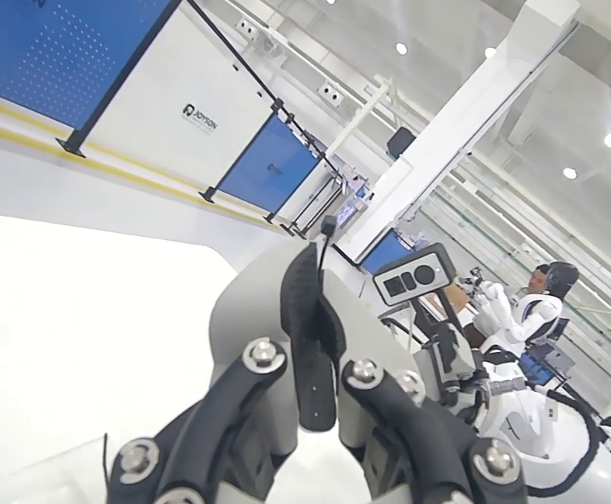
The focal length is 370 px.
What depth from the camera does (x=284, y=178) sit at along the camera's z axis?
4.296 m

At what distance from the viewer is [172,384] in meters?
0.377

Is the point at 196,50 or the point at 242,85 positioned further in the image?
the point at 242,85

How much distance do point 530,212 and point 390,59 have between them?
311.2 cm

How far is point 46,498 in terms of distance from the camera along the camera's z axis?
8.46 inches

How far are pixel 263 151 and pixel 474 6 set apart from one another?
3359mm

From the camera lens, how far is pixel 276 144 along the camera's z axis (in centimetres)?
374.8

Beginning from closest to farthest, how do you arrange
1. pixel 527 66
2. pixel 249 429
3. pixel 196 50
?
pixel 249 429, pixel 196 50, pixel 527 66

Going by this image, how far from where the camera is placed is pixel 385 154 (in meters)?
5.761

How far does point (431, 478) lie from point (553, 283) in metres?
2.947

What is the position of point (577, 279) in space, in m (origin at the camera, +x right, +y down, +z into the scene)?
(1.830, 0.182, 2.407)

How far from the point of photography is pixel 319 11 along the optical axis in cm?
578.2

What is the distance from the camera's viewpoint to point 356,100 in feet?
18.560

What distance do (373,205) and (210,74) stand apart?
318.2cm

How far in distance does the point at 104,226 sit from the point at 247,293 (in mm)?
2011

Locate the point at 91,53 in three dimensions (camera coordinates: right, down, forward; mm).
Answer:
(-1124, -1039, 1966)

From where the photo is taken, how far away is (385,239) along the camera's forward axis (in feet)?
19.395

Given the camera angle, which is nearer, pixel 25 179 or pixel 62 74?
pixel 25 179

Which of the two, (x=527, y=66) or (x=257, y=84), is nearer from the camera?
(x=257, y=84)

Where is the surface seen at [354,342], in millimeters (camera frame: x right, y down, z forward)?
(13, 24, 99)

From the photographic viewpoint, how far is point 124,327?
39.4cm

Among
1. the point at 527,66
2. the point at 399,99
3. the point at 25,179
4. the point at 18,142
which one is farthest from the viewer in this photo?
the point at 399,99

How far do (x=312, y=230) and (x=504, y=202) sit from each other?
2943mm
